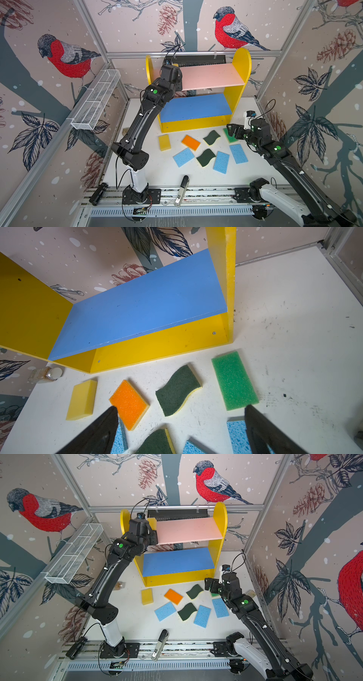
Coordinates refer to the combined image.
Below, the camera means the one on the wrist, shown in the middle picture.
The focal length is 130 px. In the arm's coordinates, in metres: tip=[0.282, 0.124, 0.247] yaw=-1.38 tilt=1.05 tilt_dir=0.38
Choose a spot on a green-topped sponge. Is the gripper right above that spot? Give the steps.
Green-topped sponge: pixel (234, 380)
Where the gripper would land: (213, 419)
Error right in the picture: about 0.060 m
Error up in the picture: about 0.070 m
Picture right, in the arm's axes = (cos(yaw), sin(yaw)) = (cos(-1.38), sin(-1.38)) = (0.190, -0.982)
Picture up, in the arm's axes = (-sin(yaw), cos(yaw)) = (0.982, 0.190)
Move = error right * picture right + error up * picture up = 0.060 * (0.190, -0.982) + 0.070 * (0.982, 0.190) = (0.080, -0.046) m
Goal = tip + move = (0.282, 0.124) + (0.080, -0.046) = (0.362, 0.078) m
Length of the move = sqrt(0.080^2 + (-0.046)^2) = 0.092 m
Lined up (within 0.02 m)? 0.092 >= 0.02, so no
